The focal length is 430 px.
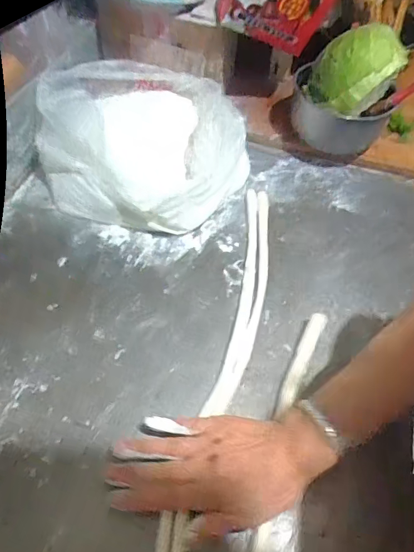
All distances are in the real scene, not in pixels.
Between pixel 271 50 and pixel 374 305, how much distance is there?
0.435 metres

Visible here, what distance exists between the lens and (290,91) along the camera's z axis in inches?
31.55

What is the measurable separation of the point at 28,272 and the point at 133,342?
0.565ft

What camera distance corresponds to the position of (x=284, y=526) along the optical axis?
40.3 cm

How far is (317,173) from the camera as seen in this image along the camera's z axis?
2.326 ft

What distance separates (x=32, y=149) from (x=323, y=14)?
0.482 m

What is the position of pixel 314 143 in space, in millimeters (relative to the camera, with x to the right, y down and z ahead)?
(170, -210, 675)

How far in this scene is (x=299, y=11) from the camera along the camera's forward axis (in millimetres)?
584

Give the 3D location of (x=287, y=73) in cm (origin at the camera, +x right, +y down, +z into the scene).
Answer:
(14.1, -35.4, 74.7)

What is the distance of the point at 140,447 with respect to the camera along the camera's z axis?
41.9cm

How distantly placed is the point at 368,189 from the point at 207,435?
473 mm

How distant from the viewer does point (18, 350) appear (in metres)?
0.496

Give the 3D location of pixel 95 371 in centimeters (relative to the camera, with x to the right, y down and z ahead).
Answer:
(-12.6, 10.9, 48.6)

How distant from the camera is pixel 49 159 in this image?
2.026 ft

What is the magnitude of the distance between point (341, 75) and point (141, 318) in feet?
1.444

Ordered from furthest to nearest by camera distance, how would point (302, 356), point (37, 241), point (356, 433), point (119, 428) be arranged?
point (37, 241) > point (302, 356) > point (119, 428) > point (356, 433)

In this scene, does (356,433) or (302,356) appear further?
(302,356)

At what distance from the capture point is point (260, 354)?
0.512m

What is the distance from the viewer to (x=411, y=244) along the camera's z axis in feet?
2.034

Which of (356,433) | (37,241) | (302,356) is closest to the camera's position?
(356,433)

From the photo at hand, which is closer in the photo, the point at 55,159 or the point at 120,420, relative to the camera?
the point at 120,420

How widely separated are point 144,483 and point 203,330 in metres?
0.182

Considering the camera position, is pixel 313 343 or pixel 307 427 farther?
pixel 313 343
